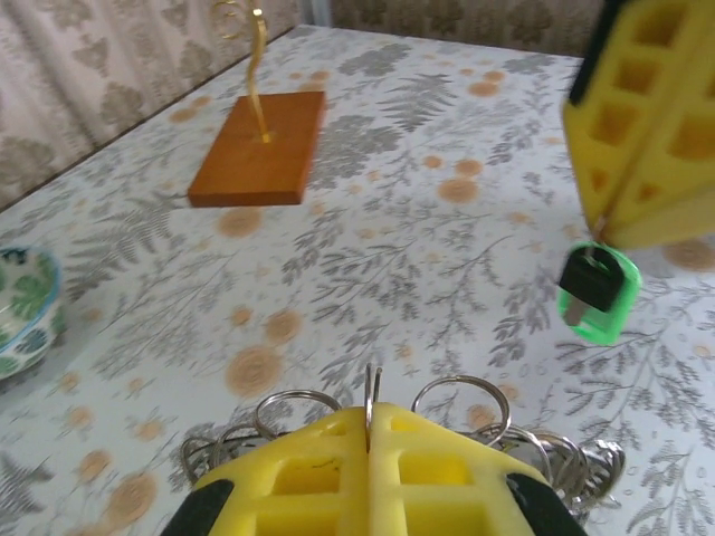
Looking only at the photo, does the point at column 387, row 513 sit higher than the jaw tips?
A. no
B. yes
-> A
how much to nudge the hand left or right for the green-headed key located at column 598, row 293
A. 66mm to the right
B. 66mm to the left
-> A
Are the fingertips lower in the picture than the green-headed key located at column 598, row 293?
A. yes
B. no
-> A
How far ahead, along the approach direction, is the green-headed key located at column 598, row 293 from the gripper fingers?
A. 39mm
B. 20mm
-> A
